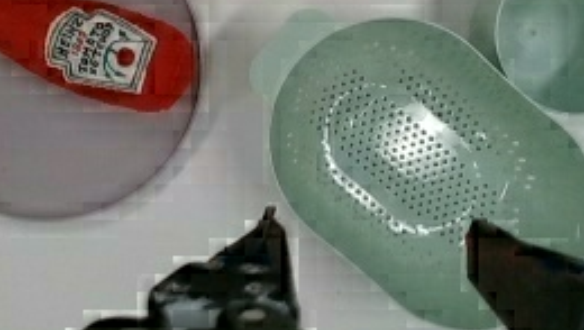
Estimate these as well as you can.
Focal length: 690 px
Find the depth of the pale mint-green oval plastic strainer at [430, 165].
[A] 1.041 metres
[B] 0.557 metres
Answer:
[B]
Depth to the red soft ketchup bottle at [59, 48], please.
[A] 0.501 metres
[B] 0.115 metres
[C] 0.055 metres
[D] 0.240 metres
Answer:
[A]
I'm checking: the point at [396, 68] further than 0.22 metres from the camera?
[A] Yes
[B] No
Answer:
[A]
